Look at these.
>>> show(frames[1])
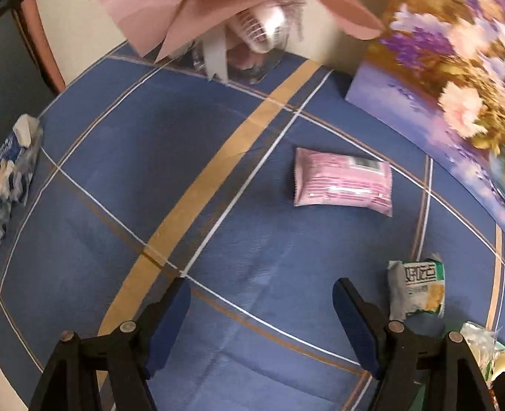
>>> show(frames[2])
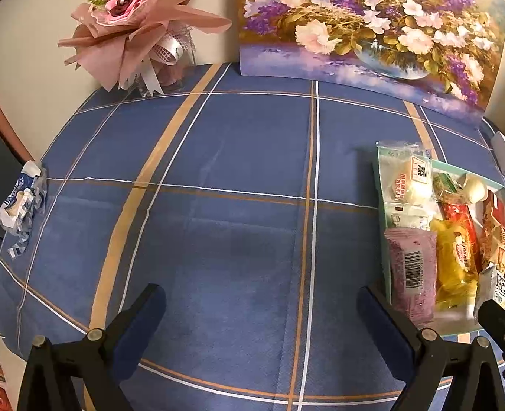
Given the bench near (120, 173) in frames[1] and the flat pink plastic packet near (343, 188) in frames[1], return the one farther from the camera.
the bench
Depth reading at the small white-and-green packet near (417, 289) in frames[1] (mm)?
The camera is 155 mm from the small white-and-green packet near (417, 289) in frames[1].
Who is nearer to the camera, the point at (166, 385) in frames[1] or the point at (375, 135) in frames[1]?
It's the point at (166, 385) in frames[1].
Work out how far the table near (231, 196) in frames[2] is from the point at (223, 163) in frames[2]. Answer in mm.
Somewhere around 55 mm.
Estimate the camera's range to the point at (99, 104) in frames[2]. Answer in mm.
Looks like 459 mm.
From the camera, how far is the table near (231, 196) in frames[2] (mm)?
Roughly 268 mm.
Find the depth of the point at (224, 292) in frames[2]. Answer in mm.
Maybe 210 mm.
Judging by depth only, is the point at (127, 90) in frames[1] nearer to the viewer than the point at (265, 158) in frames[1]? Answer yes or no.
no
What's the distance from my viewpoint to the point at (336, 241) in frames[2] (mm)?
It's 228 mm away.
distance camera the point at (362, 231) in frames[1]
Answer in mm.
Roughly 205 mm.
